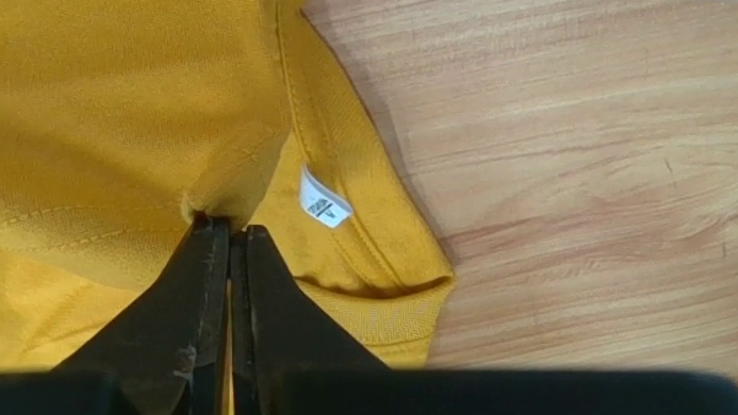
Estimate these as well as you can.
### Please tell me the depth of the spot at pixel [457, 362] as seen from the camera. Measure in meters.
0.306 m.

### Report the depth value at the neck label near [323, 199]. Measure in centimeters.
24.6 cm.

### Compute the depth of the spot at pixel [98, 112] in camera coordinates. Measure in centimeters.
20.3 cm.

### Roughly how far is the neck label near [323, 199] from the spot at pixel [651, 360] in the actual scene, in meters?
0.144 m.

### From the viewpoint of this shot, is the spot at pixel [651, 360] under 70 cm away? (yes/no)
Yes.

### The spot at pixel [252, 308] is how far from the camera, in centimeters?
9.9 cm.

